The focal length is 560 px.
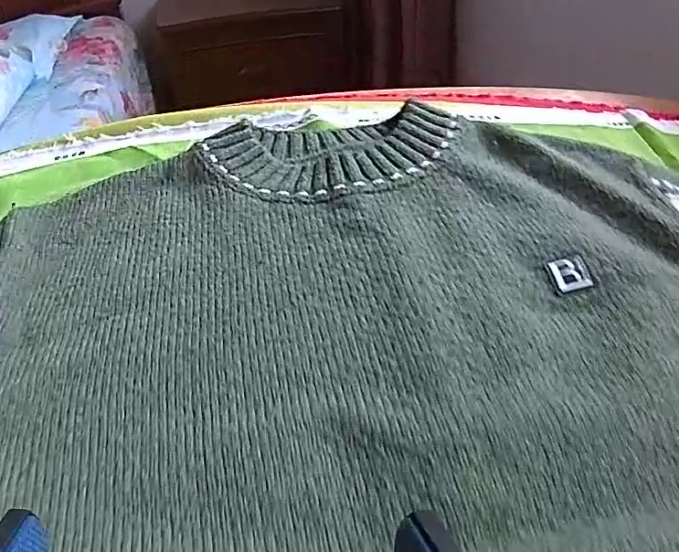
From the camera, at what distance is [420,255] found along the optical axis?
251 mm

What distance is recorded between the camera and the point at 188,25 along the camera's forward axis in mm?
1312

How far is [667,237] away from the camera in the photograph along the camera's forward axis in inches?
10.29

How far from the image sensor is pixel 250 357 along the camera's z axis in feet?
0.690

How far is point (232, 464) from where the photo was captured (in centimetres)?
17.8

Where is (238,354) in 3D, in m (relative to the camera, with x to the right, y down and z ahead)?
(-0.039, 0.030, 0.211)

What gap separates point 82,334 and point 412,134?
0.725ft

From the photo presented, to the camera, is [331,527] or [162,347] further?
[162,347]

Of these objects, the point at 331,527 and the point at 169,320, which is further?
the point at 169,320

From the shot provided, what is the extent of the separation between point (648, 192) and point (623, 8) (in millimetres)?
634

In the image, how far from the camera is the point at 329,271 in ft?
0.811

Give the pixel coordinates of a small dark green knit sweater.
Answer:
(323, 383)

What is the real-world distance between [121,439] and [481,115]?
34.0 centimetres

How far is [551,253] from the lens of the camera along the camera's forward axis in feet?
0.799

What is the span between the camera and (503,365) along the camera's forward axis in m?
0.203

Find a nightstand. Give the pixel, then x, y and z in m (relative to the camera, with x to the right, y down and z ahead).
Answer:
(250, 36), at (-0.202, -0.632, 1.362)

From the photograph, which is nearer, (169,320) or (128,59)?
(169,320)

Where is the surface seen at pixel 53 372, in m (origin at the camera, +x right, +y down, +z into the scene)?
(-0.115, 0.037, 0.203)

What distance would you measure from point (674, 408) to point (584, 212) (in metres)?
0.113
